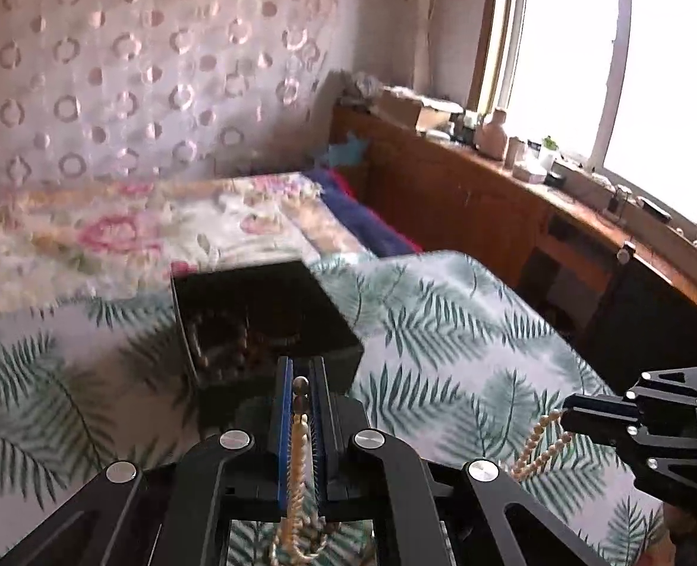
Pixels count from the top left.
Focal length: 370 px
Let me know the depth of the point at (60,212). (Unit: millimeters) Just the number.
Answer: 931
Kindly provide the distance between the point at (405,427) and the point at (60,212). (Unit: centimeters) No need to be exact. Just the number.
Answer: 125
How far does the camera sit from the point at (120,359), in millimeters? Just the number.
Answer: 273
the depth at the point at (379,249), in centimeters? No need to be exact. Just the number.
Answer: 113
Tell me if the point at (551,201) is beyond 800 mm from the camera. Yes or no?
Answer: yes
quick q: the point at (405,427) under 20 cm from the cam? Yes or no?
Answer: no
